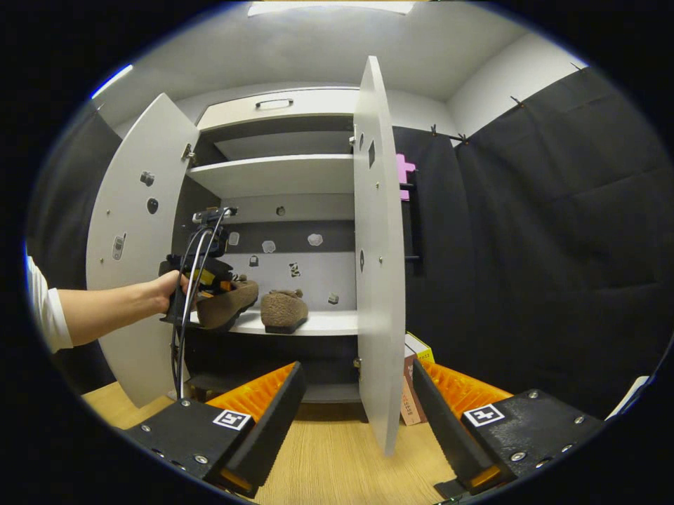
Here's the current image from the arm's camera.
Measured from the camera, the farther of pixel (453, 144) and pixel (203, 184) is pixel (453, 144).
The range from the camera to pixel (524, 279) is 63 cm.
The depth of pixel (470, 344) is 83 cm.
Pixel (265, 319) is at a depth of 43 cm.
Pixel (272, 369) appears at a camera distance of 58 cm.
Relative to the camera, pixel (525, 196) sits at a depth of 63 cm.
